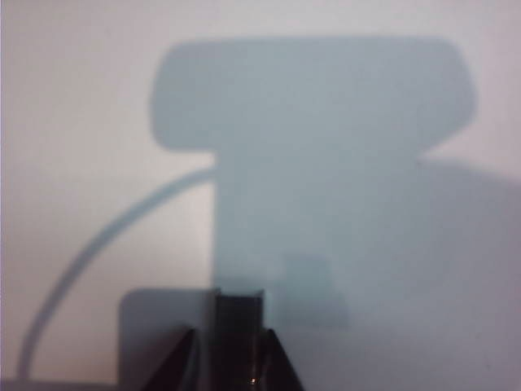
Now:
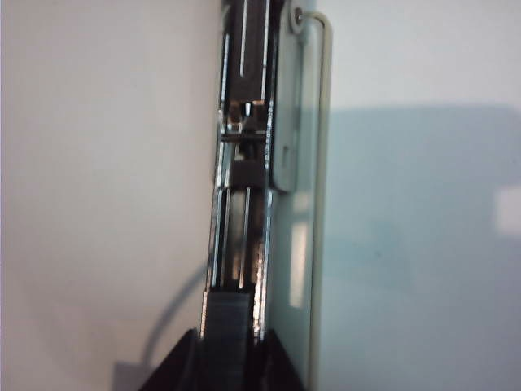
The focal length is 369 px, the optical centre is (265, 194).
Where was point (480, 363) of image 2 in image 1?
[38, 88]
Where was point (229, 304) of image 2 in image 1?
moved
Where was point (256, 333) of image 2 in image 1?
moved
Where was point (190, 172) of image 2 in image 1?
out of view
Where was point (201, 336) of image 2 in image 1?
on the gripper
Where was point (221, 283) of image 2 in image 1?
moved
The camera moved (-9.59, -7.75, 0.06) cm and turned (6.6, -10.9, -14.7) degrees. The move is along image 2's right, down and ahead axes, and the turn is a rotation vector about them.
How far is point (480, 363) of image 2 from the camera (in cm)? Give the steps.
In image 1: (38, 88)
Lens distortion: small
Without the rotation = (38, 88) rotated by (-6.6, 10.9, 14.7) degrees = (155, 100)
Parallax in x = 155 - 480 = -325 px
Pixels from centre = 155 - 265 = -110 px
Depth = (focal length × move right - pixels from centre × move ahead) / parallax = (369 × (-9.59) - (-110) × 0.06) / (-325) = (-3538.71 - (-6.6)) / (-325) = -3532.11 / (-325) = 10.9 cm
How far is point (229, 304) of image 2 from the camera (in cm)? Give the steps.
In image 1: it moved, so can't triangulate
Depth by eye ≈ 9.4 cm
